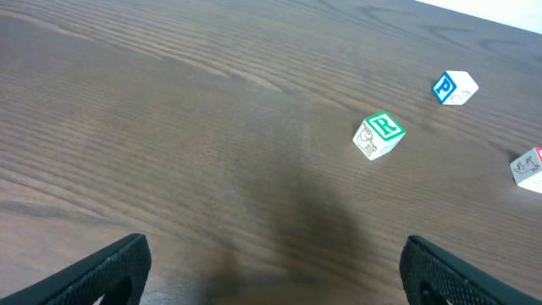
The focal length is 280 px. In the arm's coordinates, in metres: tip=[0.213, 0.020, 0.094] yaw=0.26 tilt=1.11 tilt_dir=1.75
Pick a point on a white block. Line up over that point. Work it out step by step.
White block: at (526, 166)
Spot straight below the gripper: (245, 300)
Gap right in the image ~ 0.270 m
Gap up in the image ~ 0.124 m
Image right, in the arm's axes = (cos(yaw), sin(yaw)) = (cos(0.26), sin(0.26)) = (0.966, 0.257)
Image up, in the arm's axes = (-sin(yaw), cos(yaw)) = (-0.257, 0.966)
Move = gap right * image right + gap up * image up = 0.270 * (0.966, 0.257) + 0.124 * (-0.257, 0.966) = (0.229, 0.189) m
Target = tip + move = (0.213, 0.020) + (0.229, 0.189) = (0.442, 0.209) m
Distance to move = sqrt(0.229**2 + 0.189**2) = 0.297 m
Lined up to begin with (within 0.02 m)? 0.297 >= 0.02, so no
